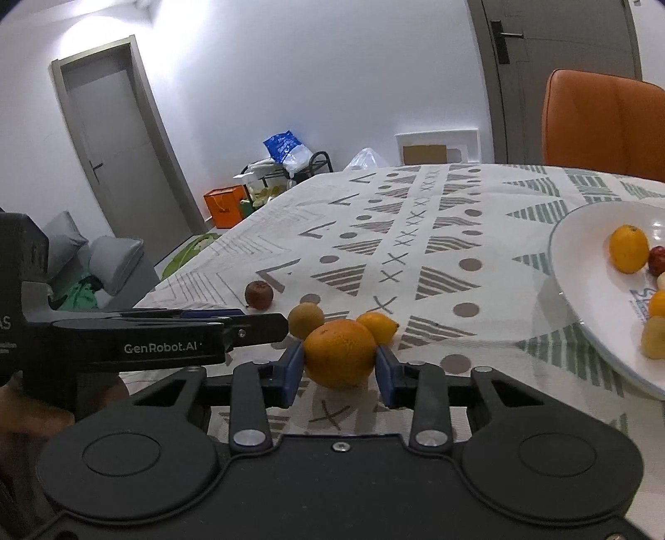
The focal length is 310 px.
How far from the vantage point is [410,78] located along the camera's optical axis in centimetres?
134.5

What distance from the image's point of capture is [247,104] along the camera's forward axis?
1851mm

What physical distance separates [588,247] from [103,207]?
8.694 ft

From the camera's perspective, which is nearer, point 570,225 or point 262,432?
point 262,432

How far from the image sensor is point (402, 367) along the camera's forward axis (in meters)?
0.101

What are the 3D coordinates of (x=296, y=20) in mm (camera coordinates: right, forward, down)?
(-263, 1339, -1481)

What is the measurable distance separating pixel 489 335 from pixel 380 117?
166.1 cm

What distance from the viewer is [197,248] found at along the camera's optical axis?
7.730 ft

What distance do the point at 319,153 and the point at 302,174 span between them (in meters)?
0.183

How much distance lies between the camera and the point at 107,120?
5.564 ft

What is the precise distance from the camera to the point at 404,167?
0.470m

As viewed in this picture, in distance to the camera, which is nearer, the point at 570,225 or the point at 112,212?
the point at 570,225

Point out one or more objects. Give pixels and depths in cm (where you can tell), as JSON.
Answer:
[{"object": "large round orange", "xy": [340, 353], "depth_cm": 13.0}, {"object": "small yellow citrus", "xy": [378, 326]}]

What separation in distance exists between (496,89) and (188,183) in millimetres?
2453

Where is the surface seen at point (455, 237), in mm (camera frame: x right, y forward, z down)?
(102, 264, -33)

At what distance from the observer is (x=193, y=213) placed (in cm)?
249.9

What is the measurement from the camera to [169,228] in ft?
7.926

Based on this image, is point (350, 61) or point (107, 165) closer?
point (350, 61)
